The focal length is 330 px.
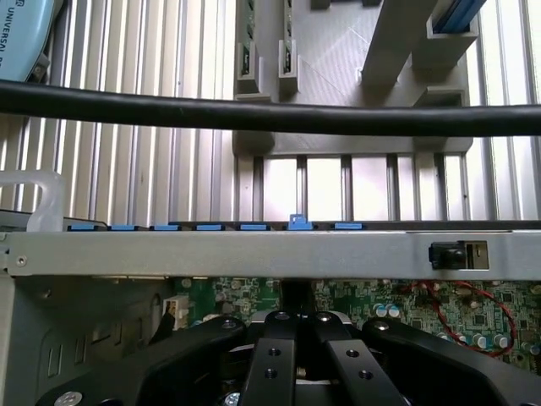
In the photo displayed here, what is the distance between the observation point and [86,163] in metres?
0.32

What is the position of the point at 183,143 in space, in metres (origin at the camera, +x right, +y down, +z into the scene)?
(-0.082, -0.060, 0.313)

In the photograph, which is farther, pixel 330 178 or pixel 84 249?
pixel 330 178

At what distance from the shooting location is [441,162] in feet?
0.95

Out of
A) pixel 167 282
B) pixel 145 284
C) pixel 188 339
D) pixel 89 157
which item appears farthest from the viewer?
pixel 89 157

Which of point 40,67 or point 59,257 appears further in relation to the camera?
point 40,67

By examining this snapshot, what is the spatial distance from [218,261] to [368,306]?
177 millimetres

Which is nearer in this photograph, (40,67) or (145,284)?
(145,284)

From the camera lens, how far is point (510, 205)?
0.909ft

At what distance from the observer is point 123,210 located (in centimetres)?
30.7

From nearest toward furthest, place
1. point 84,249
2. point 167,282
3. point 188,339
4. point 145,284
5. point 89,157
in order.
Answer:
1. point 188,339
2. point 84,249
3. point 145,284
4. point 167,282
5. point 89,157

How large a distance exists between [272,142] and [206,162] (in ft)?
0.21

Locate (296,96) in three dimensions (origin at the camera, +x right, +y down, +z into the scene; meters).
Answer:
(0.024, -0.100, 0.303)

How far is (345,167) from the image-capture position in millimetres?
297

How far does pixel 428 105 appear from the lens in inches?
10.55

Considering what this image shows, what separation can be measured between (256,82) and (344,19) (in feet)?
0.35

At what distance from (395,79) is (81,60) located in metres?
0.31

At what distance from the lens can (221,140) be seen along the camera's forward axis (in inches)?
12.21

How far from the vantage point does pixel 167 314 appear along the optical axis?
23.4 cm

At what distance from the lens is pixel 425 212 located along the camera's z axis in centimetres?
28.4

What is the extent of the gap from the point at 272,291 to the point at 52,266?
0.17m

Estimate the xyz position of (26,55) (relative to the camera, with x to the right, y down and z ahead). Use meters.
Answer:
(-0.228, -0.142, 0.308)

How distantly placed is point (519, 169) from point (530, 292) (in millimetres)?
103
